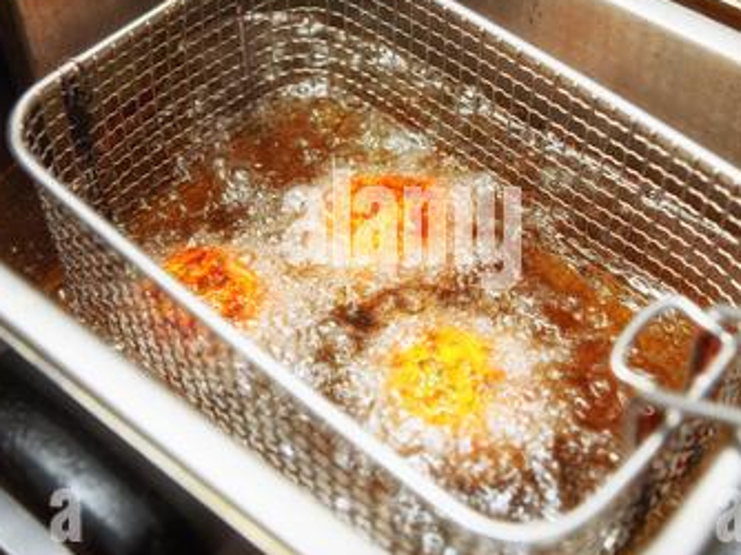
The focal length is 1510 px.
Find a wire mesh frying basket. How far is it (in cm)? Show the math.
Position in the image: (511, 138)
Edge pixels: (38, 85), (737, 378)
Span in the image = √((737 - 38)² + (378 - 85)²) = 758 px
Real span ≈ 28.1 cm
Distance = focal length · real span / span in the image = 1510 · 28.1 / 758 = 56.0 cm
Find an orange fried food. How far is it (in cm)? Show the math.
Position in the image: (444, 378)
Edge pixels: (389, 387), (498, 369)
Span in the image = √((498 - 389)² + (387 - 369)²) = 110 px
Real span ≈ 4.0 cm
Distance = focal length · real span / span in the image = 1510 · 4.0 / 110 = 54.9 cm
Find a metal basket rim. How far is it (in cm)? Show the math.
Position in the image: (296, 382)
Edge pixels: (36, 83), (668, 429)
Span in the image = √((668 - 36)² + (429 - 83)²) = 721 px
Real span ≈ 20.2 cm
Distance = focal length · real span / span in the image = 1510 · 20.2 / 721 = 42.3 cm
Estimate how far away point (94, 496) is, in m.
0.500
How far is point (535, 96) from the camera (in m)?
0.563
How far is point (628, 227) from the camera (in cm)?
57.0
